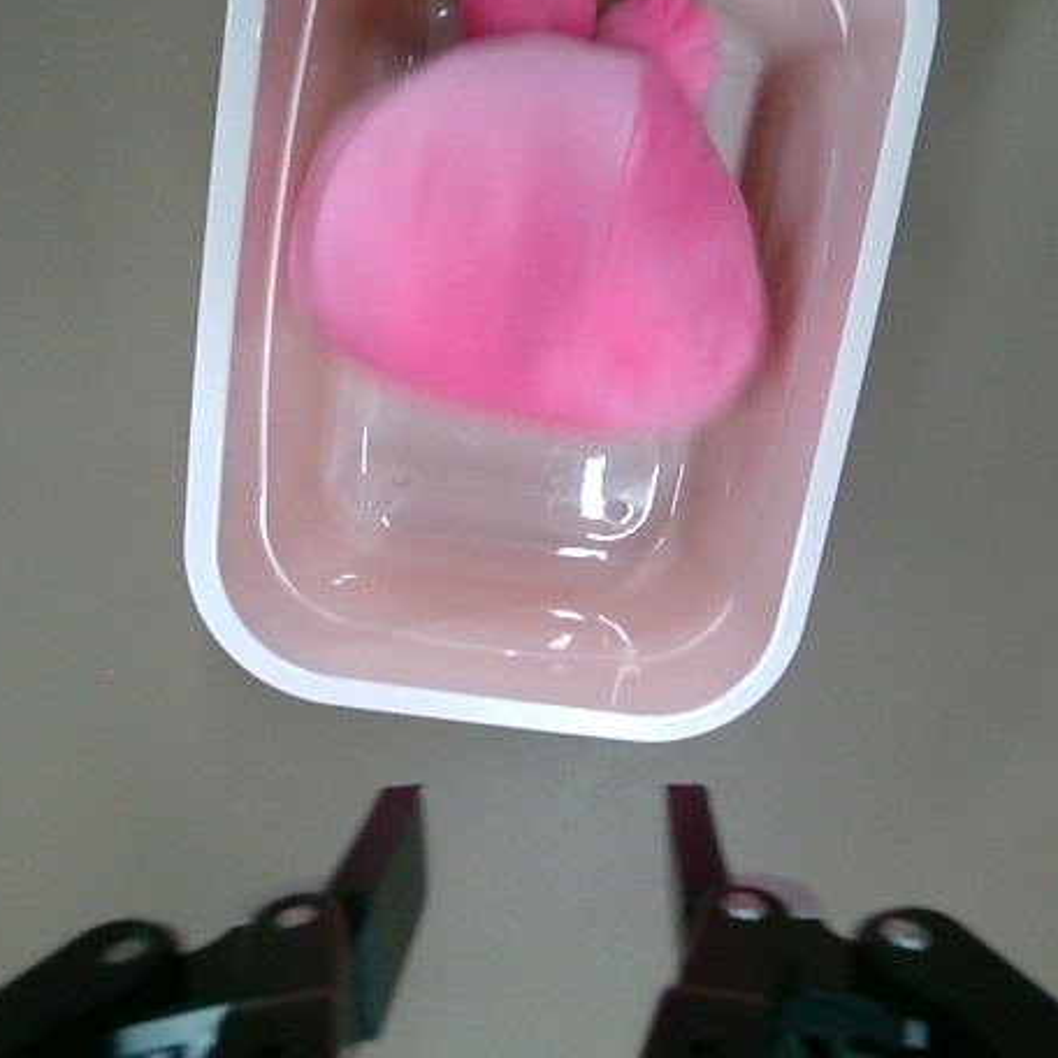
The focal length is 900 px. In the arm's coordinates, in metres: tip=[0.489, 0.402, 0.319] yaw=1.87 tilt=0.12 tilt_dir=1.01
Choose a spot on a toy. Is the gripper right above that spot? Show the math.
Toy: at (527, 237)
Going straight down, the gripper lands at: (527, 502)
Offset right in the picture: about 0.002 m
Offset up in the picture: about 0.119 m
Picture right, in the arm's axes = (cos(yaw), sin(yaw)) = (cos(1.87), sin(1.87)) = (-0.295, 0.956)
Picture up, in the arm's axes = (-sin(yaw), cos(yaw)) = (-0.956, -0.295)
Move = offset right * picture right + offset up * picture up = 0.002 * (-0.295, 0.956) + 0.119 * (-0.956, -0.295) = (-0.114, -0.033) m
New position = tip + move = (0.489, 0.402) + (-0.114, -0.033) = (0.375, 0.369) m
Distance to move = sqrt((-0.114)^2 + (-0.033)^2) = 0.119 m
Lined up (within 0.02 m)? 0.119 >= 0.02, so no
